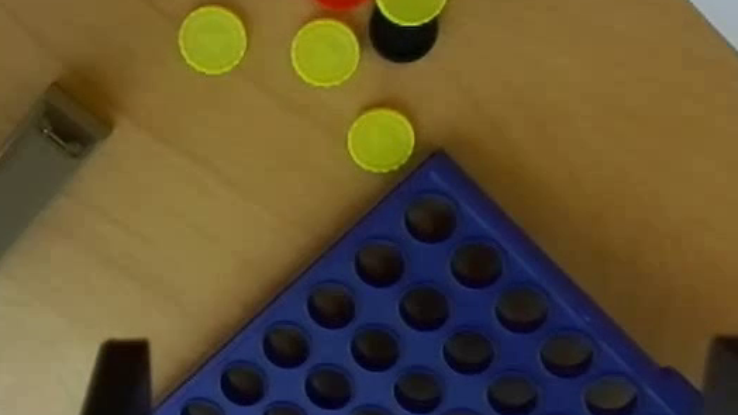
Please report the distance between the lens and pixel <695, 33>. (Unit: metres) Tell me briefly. The depth of pixel <695, 33> is 0.482 m.
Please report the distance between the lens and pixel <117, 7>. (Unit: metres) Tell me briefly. The depth of pixel <117, 7> is 0.490 m.
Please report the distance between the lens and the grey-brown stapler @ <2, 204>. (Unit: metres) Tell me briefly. The depth of the grey-brown stapler @ <2, 204> is 0.487 m.
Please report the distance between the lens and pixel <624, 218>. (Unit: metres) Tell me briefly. The depth of pixel <624, 218> is 0.520 m.
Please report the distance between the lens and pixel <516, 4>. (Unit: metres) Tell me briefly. The depth of pixel <516, 4> is 0.481 m.
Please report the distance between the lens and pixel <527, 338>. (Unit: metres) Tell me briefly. The depth of pixel <527, 338> is 0.521 m.
